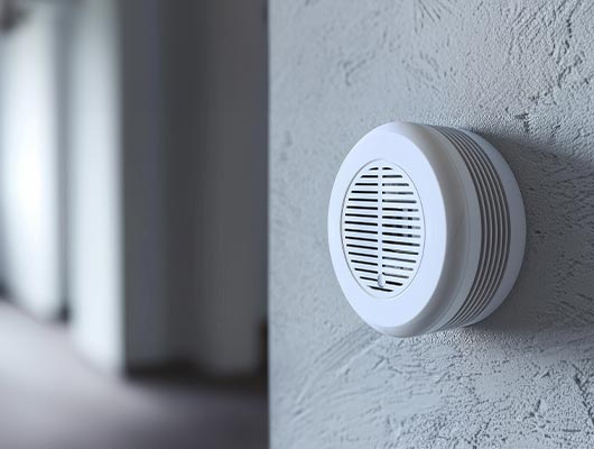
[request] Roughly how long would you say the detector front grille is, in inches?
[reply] 2.7
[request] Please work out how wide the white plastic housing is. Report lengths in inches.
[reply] 4.0
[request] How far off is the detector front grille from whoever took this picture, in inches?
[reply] 20.2
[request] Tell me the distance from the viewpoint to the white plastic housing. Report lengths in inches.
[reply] 19.1
